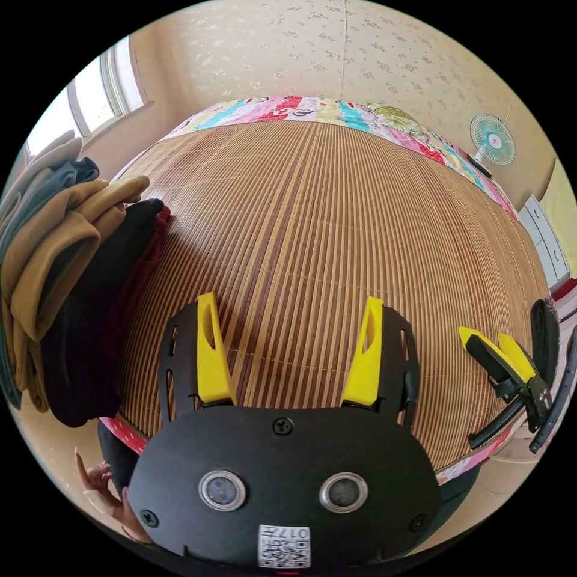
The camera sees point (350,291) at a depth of 17.3 centimeters.
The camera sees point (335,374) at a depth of 14.0 centimeters.
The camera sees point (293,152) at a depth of 28.1 centimeters.
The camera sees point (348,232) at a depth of 20.1 centimeters.
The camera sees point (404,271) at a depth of 18.2 centimeters.
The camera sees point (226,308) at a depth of 16.1 centimeters.
